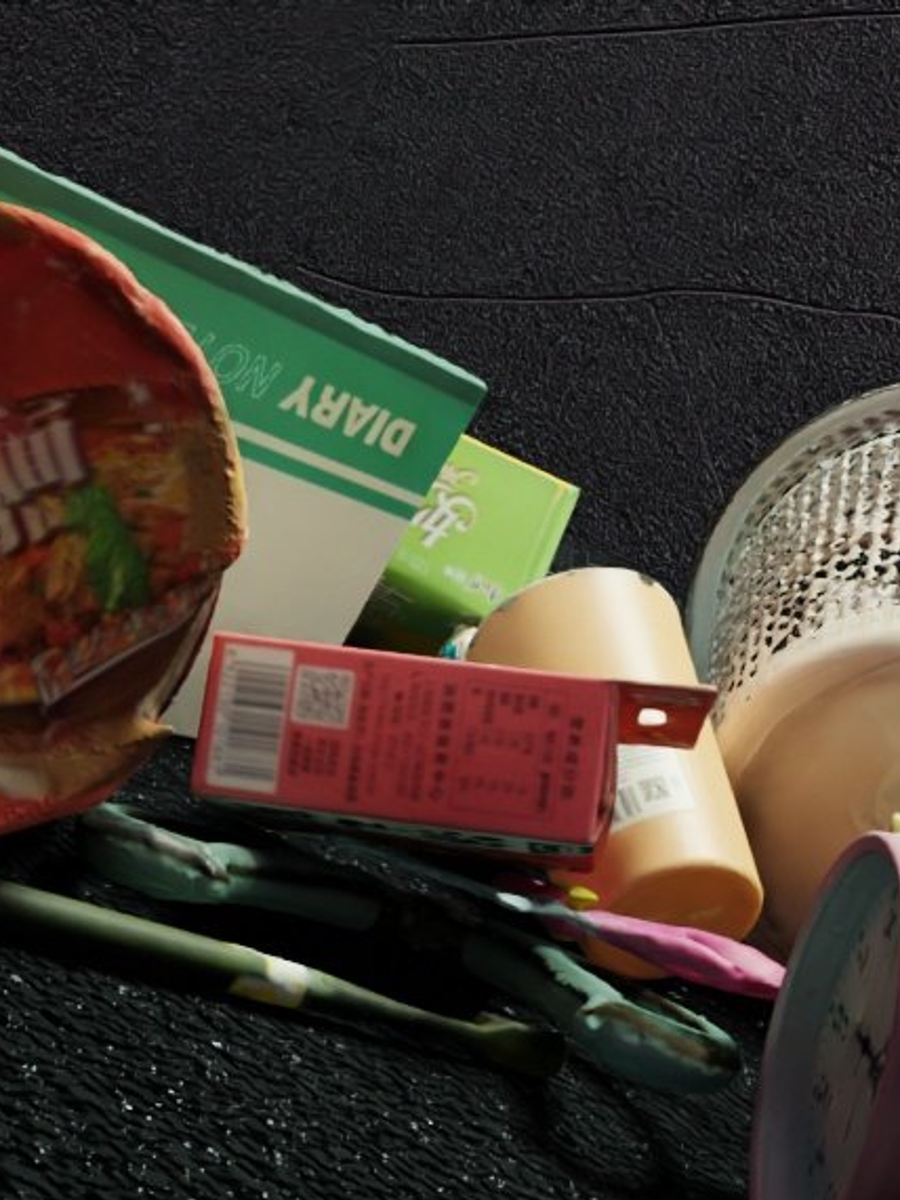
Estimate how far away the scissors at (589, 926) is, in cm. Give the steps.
Edges: (369, 855), (786, 975)
Actual size parallel to the image plane ≈ 11.5 cm
Size in the image = √((786 - 369)² + (975 - 855)²) = 434 px
Focal length ≈ 1930 px
Depth = focal length · actual size / size in the image = 1930 · 11.5 / 434 = 51.1 cm
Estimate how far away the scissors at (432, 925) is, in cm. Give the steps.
Edges: (79, 815), (739, 1068)
Actual size parallel to the image plane ≈ 17.8 cm
Size in the image = √((739 - 79)² + (1068 - 815)²) = 707 px
Depth = focal length · actual size / size in the image = 1930 · 17.8 / 707 = 48.6 cm
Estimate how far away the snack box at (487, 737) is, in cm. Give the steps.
Edges: (205, 687), (696, 740)
Actual size parallel to the image plane ≈ 13.4 cm
Size in the image = √((696 - 205)² + (740 - 687)²) = 494 px
Depth = focal length · actual size / size in the image = 1930 · 13.4 / 494 = 52.4 cm
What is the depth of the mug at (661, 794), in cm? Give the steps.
Edges: (571, 569), (723, 934)
Actual size parallel to the image plane ≈ 12.9 cm
Size in the image = √((723 - 571)² + (934 - 569)²) = 395 px
Depth = focal length · actual size / size in the image = 1930 · 12.9 / 395 = 63.0 cm
